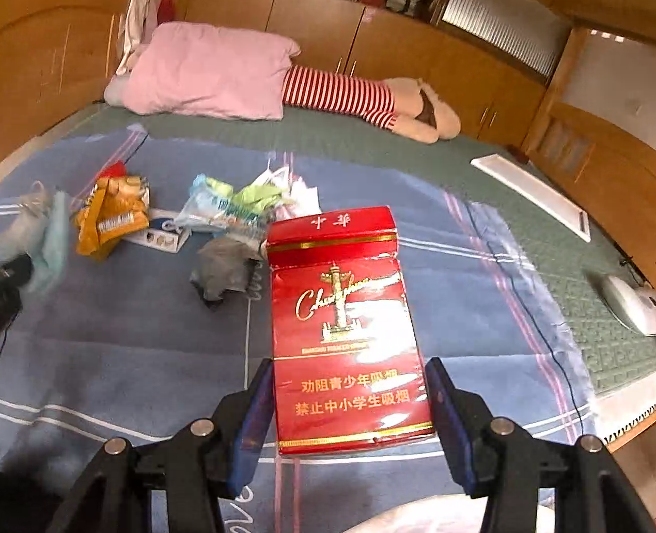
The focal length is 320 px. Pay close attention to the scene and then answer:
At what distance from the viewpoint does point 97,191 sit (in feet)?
0.939

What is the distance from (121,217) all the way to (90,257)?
9.0 cm

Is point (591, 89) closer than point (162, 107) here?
No

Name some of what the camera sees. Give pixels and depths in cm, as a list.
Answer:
- red cigarette box (343, 301): 12.3 cm
- yellow snack wrapper (110, 214): 28.0 cm
- striped plush toy (348, 95): 98.5 cm
- grey wad (224, 265): 31.0 cm
- pink pillow (208, 69): 75.2 cm
- white strip (534, 188): 100.1 cm

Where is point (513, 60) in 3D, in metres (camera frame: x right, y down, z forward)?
(0.928, -1.104, 1.185)

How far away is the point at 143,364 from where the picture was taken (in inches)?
9.26

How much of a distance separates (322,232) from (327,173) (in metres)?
0.503

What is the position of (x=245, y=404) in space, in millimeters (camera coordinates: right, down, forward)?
(-25, 40, 85)

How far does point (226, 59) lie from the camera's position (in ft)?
2.575

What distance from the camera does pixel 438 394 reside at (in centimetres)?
9.3

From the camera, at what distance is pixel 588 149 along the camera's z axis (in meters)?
1.025

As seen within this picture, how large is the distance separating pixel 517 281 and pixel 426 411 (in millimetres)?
465

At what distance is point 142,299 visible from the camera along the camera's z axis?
288mm

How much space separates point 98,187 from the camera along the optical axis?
11.43 inches

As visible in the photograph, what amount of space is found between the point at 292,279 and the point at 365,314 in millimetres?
33

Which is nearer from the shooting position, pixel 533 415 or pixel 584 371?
pixel 533 415

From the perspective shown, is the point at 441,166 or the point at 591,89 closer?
the point at 441,166

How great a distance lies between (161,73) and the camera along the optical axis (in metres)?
0.694
